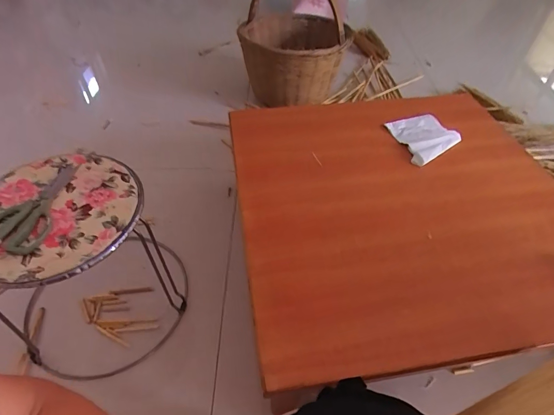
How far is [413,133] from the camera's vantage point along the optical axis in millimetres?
891

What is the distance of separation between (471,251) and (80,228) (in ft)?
2.202

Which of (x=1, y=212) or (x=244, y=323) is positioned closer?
(x=1, y=212)

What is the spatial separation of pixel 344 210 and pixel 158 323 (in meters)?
0.478

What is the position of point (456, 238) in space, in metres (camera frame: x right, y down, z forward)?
(0.331, 0.058, 0.653)

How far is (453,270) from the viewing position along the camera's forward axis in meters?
0.600

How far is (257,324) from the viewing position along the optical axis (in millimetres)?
536

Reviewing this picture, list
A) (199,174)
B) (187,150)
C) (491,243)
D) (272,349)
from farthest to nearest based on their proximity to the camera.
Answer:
(187,150) → (199,174) → (491,243) → (272,349)

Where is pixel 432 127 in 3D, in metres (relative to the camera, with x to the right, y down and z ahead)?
(0.398, -0.205, 0.905)

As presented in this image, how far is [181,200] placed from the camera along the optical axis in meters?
1.123

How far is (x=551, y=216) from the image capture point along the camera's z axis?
69.4cm

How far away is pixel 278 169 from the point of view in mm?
793

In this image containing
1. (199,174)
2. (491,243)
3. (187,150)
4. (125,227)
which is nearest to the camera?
(125,227)

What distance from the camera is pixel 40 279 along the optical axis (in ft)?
1.674

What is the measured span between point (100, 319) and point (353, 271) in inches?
22.81

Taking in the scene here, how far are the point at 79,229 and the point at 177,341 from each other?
0.363 metres

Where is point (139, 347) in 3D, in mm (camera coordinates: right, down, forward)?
(-295, 301, 756)

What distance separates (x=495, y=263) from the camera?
618 mm

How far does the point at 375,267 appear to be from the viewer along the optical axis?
61.6 centimetres

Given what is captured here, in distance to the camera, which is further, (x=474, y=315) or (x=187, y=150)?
(x=187, y=150)

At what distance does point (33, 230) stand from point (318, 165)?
54.3cm

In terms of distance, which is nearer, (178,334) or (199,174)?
(178,334)

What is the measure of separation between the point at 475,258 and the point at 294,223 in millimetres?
329
